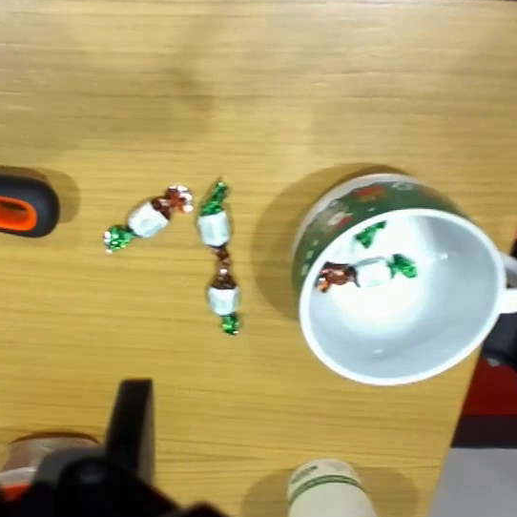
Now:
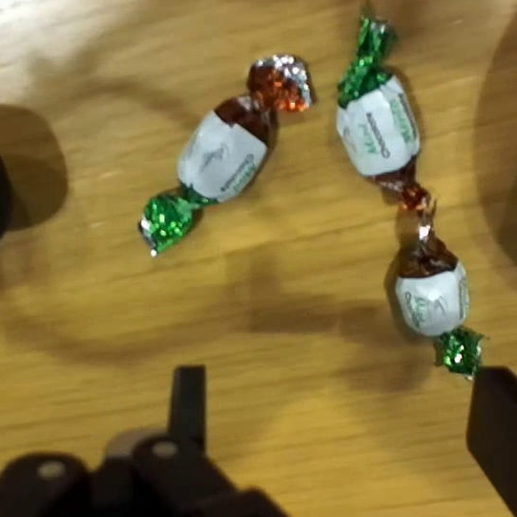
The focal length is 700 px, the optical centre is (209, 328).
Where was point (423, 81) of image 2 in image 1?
[236, 211]
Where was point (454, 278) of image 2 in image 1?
[233, 292]
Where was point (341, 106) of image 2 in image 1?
[201, 215]
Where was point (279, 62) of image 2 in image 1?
[180, 189]
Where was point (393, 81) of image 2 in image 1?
[222, 212]
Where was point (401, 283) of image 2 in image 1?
[211, 289]
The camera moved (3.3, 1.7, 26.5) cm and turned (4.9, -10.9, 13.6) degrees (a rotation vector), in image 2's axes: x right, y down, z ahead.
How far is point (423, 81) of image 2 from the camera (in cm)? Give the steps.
Match in image 1: (236, 211)
Lens distortion: small
Without the rotation = (236, 211) rotated by (-4.9, 10.9, -13.6) degrees = (348, 251)
Disparity in y = 251 - 81 = 170 px
Pixels from centre = 251 - 328 = -77 px
Depth = (focal length * move down - pixels from centre * move ahead) / disparity = (700 * 1.7 - (-77) * 26.5) / 170 = (1190 - (-2040.5)) / 170 = 3230.5 / 170 = 19.0 cm
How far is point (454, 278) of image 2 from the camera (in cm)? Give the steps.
Match in image 1: (233, 292)
Lens distortion: small
Without the rotation = (233, 292) rotated by (-4.9, 10.9, -13.6) degrees = (365, 331)
Disparity in x = 365 - 454 = -89 px
Pixels from centre = 365 - 209 = 156 px
Depth = (focal length * move right - pixels from centre * move ahead) / disparity = (700 * 3.3 - 156 * 26.5) / (-89) = (2310 - 4134) / (-89) = -1824 / (-89) = 20.5 cm
